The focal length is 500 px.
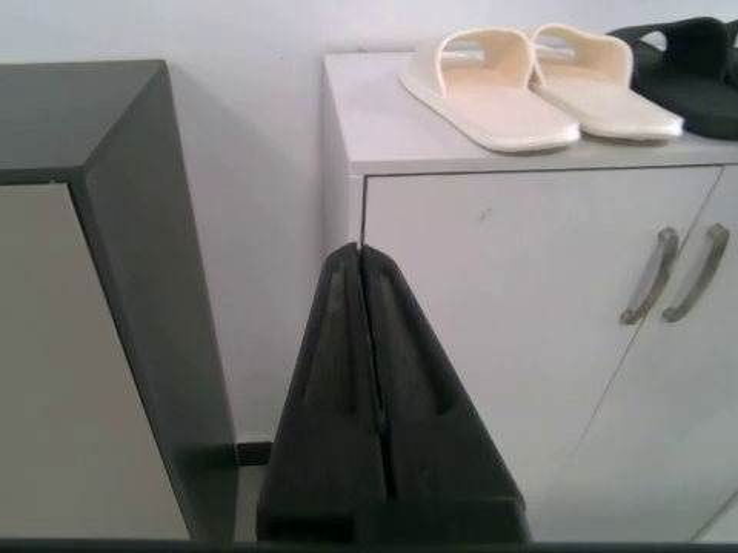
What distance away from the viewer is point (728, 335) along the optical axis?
509 millimetres

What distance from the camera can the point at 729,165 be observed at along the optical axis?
40.9 cm

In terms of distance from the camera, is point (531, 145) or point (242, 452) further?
point (242, 452)

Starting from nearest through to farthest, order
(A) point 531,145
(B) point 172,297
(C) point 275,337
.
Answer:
(A) point 531,145, (B) point 172,297, (C) point 275,337

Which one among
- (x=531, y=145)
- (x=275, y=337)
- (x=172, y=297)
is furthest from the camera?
(x=275, y=337)

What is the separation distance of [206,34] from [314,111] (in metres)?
0.144

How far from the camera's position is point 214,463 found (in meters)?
0.651

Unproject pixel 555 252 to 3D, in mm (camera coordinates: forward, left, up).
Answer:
(421, -149, 19)

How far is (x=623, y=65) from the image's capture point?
1.583ft

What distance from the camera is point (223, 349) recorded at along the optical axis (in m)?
0.740

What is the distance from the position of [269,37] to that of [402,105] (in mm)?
204

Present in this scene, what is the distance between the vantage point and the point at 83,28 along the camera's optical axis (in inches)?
20.07

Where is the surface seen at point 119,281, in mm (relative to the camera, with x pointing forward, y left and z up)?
(371, 193, -4)

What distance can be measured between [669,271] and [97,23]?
607 mm

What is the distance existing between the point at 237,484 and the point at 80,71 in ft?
2.115

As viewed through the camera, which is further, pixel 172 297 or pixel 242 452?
pixel 242 452

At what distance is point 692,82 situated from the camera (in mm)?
492

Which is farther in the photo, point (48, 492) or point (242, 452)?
point (242, 452)

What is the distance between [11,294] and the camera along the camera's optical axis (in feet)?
1.183

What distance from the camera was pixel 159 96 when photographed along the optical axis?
0.500 meters

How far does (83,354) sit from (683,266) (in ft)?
1.691

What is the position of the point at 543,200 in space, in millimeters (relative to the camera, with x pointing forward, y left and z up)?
(397, -131, 58)

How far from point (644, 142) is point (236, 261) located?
0.480 m
